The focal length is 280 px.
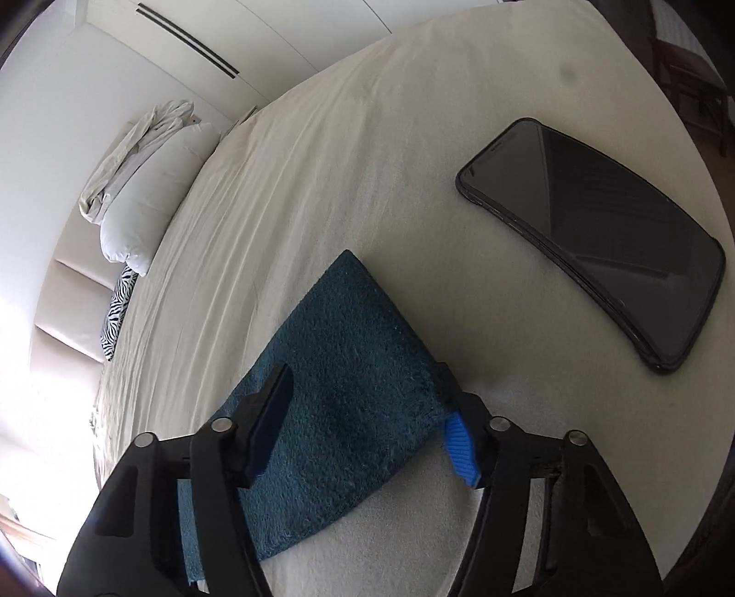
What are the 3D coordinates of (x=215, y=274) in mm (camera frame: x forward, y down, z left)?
(257, -21, 144)

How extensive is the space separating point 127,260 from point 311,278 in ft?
3.014

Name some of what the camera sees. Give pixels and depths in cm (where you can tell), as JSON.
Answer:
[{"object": "sleeve cuff", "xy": [339, 330]}, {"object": "beige sheet", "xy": [368, 160], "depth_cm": 17.1}, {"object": "black phone", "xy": [593, 243]}]

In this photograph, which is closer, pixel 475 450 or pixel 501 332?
pixel 475 450

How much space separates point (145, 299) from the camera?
22.74 inches

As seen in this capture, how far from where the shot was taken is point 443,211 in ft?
0.393

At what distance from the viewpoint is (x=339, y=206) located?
168mm

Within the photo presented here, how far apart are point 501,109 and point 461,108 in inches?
1.11

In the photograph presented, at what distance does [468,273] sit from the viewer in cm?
10.2

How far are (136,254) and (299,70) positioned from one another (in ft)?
3.648

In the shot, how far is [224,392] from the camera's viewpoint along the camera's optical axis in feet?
0.541

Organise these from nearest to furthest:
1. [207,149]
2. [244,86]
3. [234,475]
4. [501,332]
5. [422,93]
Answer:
1. [234,475]
2. [501,332]
3. [422,93]
4. [207,149]
5. [244,86]

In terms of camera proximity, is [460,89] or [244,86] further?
[244,86]

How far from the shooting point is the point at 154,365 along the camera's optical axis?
311 mm

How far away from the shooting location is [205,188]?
0.559 metres

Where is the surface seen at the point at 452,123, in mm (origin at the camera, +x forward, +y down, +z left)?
(140, -101, -54)

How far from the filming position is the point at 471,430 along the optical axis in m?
0.068

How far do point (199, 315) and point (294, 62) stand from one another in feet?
4.521
